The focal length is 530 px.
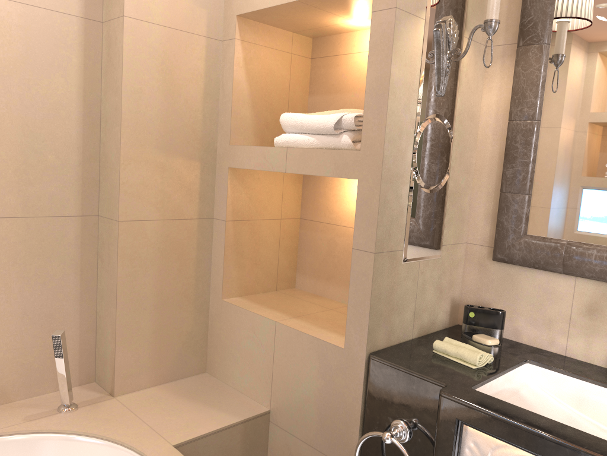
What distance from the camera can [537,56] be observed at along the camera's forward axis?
155cm

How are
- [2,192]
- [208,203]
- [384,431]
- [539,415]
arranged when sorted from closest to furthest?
[539,415] < [384,431] < [2,192] < [208,203]

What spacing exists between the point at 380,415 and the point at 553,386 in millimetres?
488

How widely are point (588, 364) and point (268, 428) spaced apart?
1011mm

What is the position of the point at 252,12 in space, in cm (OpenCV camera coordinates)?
(-17, -72, 177)

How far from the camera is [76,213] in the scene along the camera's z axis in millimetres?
1754

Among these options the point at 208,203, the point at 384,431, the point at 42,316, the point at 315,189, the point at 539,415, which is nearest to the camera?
the point at 539,415

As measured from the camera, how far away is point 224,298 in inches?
76.9

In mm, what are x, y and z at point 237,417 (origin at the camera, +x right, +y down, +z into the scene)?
(-214, 611, 1702)

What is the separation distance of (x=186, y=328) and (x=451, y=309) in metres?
0.95

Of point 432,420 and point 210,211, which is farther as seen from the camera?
point 210,211

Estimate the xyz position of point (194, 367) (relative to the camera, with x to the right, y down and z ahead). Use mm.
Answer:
(-415, 529, 1994)

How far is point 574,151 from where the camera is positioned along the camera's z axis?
1.50 metres

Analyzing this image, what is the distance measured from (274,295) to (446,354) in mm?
776

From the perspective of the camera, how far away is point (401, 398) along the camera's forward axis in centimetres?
138

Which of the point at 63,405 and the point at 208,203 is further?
the point at 208,203

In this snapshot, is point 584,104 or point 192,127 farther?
point 192,127

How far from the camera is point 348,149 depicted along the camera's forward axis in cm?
155

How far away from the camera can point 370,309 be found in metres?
1.45

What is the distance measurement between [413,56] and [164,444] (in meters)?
1.29

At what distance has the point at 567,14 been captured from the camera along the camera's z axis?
1.50 m

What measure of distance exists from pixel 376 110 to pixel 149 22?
2.69 feet

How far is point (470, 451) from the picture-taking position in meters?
1.22
